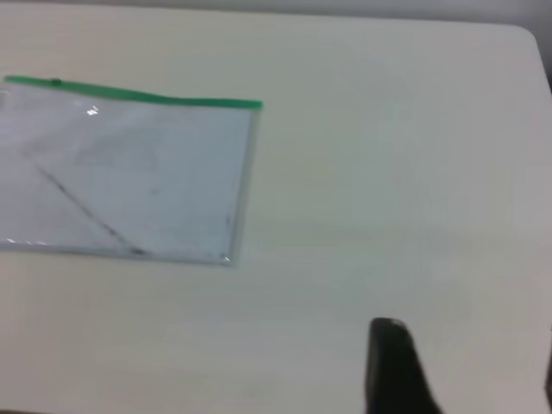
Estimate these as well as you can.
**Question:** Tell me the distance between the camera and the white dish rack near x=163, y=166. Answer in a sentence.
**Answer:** I can't tell, because I don't see any white dish rack.

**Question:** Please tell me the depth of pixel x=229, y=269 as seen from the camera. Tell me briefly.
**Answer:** Around 536 millimeters.

